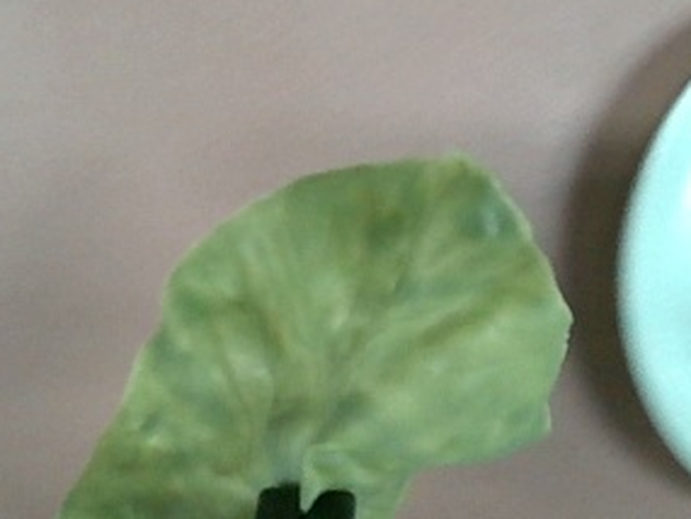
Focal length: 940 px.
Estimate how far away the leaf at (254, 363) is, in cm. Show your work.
True span: about 5.6 cm
Edge pixels: (172, 276), (394, 510)
Span in the image = sqrt((394 - 172)^2 + (510 - 276)^2) = 323 px
Depth = focal length * true span / span in the image = 940 * 5.6 / 323 = 16.3 cm
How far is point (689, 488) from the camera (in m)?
0.358
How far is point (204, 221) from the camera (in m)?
0.311
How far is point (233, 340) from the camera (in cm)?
16.3
